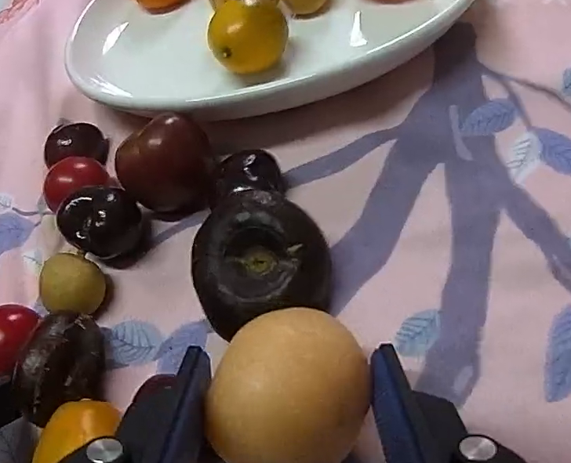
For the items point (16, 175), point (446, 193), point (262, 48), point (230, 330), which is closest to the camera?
point (230, 330)

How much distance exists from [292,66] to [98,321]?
0.150m

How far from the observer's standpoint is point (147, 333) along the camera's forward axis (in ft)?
0.557

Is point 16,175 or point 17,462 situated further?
point 16,175

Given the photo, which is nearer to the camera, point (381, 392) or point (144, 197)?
point (381, 392)

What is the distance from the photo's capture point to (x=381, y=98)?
20.7 cm

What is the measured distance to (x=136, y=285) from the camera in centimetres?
18.4

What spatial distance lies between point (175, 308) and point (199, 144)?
64 millimetres

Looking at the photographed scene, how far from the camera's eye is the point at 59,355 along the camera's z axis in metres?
0.139

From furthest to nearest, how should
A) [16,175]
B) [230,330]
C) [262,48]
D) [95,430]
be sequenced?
1. [16,175]
2. [262,48]
3. [230,330]
4. [95,430]

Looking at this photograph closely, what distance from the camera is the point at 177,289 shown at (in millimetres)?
178

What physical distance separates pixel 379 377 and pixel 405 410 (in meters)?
0.016

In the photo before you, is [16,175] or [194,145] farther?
[16,175]

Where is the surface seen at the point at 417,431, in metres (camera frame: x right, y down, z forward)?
(0.023, 0.036, 0.078)

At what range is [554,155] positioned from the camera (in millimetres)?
165

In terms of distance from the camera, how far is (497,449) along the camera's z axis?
7.0cm

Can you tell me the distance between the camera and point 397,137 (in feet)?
0.628

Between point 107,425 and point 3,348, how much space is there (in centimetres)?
6.0

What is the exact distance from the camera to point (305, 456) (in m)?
0.094

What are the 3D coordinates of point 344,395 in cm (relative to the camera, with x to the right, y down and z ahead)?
(1.2, 3.5, 9.7)

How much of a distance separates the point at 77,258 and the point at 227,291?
0.068 meters

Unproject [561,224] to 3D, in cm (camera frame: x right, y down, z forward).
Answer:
(9.6, -0.3, 14.8)

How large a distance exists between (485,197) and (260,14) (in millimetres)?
128
